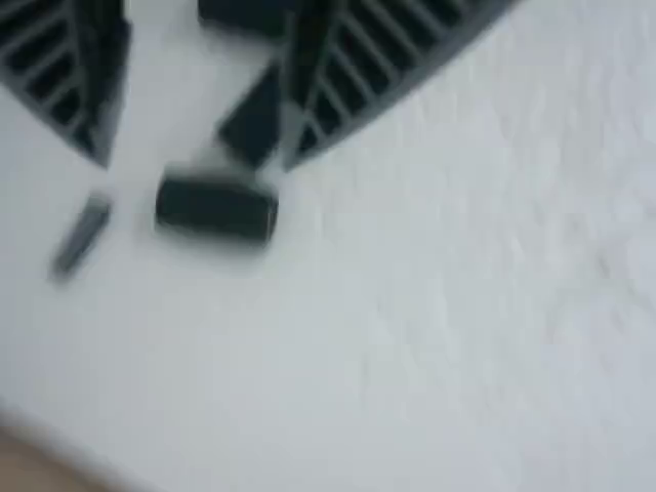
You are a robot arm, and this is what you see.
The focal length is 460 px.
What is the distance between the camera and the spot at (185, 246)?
0.281m.

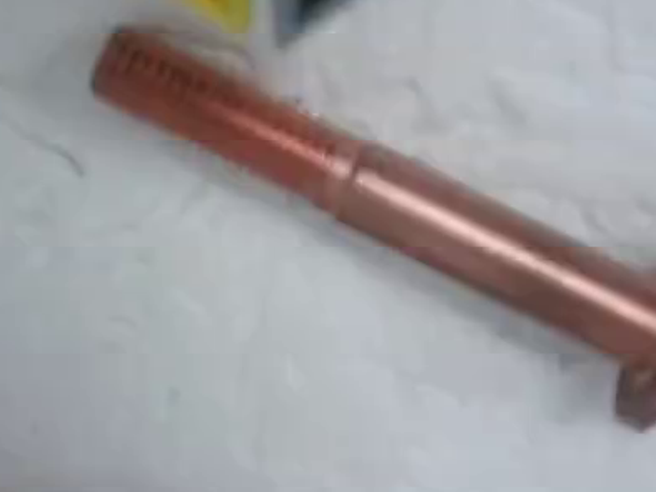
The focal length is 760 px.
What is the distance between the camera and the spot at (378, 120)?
0.143m.

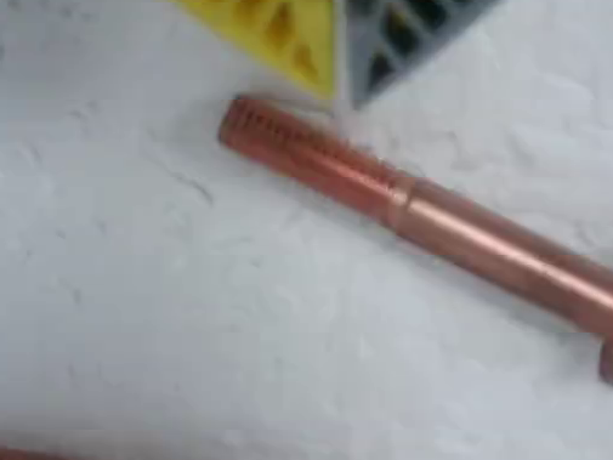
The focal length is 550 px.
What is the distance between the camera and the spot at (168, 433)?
0.150m.

